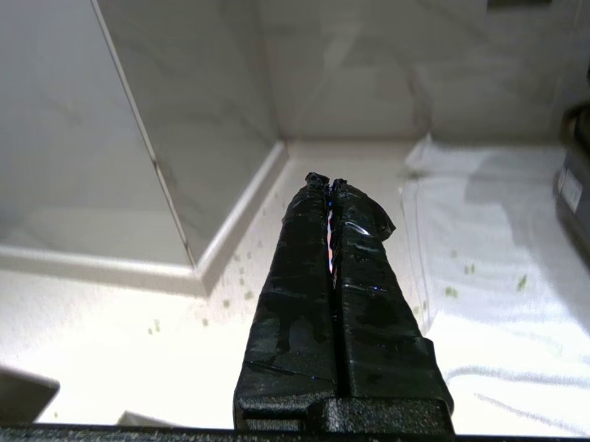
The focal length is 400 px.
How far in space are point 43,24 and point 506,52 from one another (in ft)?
2.159

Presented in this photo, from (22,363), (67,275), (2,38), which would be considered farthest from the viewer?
(67,275)

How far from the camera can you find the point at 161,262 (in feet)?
1.868

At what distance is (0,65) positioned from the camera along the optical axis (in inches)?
17.09

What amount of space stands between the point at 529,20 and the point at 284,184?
1.582ft

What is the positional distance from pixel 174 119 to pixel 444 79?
48.2 centimetres

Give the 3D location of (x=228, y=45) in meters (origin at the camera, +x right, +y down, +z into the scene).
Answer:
(-0.104, -0.275, 0.631)

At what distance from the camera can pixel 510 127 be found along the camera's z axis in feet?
2.412

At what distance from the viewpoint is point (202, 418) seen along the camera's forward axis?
0.422 m

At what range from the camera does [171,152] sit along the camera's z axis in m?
0.497

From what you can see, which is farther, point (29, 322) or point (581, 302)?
point (29, 322)

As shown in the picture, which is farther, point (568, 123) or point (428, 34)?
point (428, 34)

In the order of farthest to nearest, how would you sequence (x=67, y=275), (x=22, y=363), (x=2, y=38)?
(x=67, y=275) → (x=22, y=363) → (x=2, y=38)

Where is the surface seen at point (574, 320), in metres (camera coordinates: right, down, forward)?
(0.314, 0.113, 0.456)

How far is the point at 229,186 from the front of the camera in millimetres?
648

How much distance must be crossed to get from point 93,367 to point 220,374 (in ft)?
0.554

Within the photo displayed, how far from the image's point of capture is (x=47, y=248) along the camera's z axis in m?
0.629

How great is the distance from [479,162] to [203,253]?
0.486 m

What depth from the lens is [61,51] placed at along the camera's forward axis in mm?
406

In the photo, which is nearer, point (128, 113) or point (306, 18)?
point (128, 113)

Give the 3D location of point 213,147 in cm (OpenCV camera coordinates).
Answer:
(-12.1, -10.9, 59.5)

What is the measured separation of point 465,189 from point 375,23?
323mm

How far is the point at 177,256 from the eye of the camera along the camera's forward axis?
55.2 centimetres
